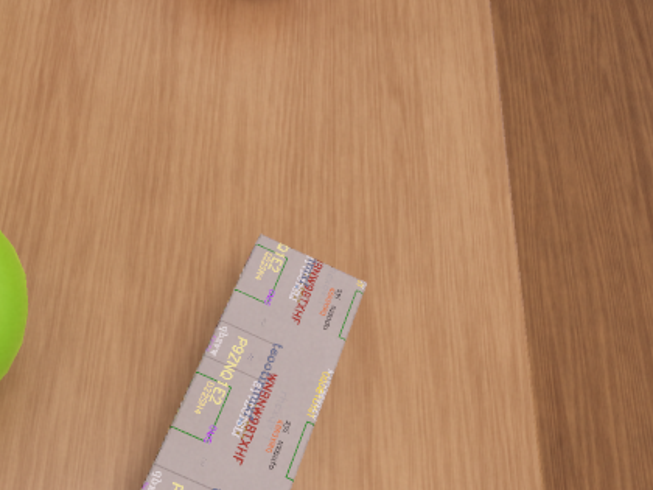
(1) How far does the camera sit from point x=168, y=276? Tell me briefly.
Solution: Depth: 397 mm.
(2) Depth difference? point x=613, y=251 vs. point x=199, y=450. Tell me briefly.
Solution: 1285 mm more distance.
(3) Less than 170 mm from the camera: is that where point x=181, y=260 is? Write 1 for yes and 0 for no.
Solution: 0
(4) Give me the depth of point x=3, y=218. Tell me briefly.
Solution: Looks like 388 mm.
